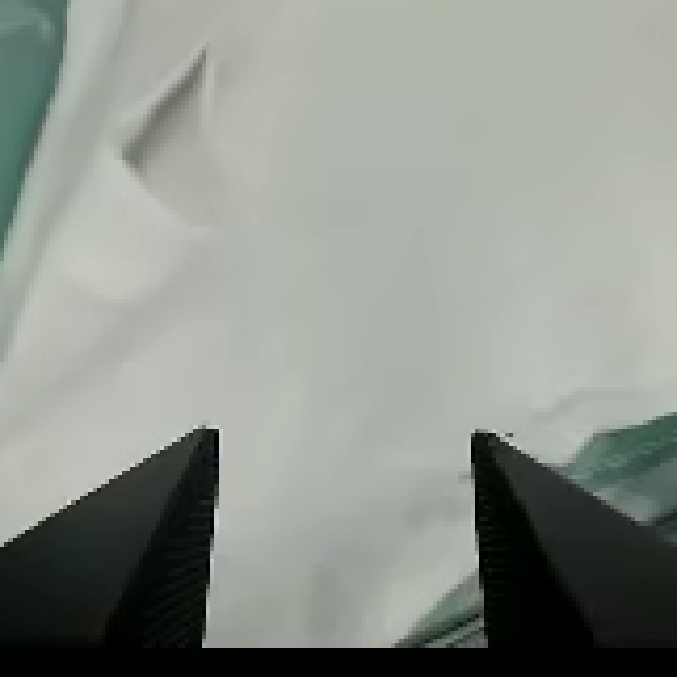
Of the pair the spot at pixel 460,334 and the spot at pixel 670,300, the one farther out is the spot at pixel 670,300.
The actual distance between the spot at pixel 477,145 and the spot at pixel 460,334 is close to 0.080m.
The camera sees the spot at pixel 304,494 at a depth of 0.380m.
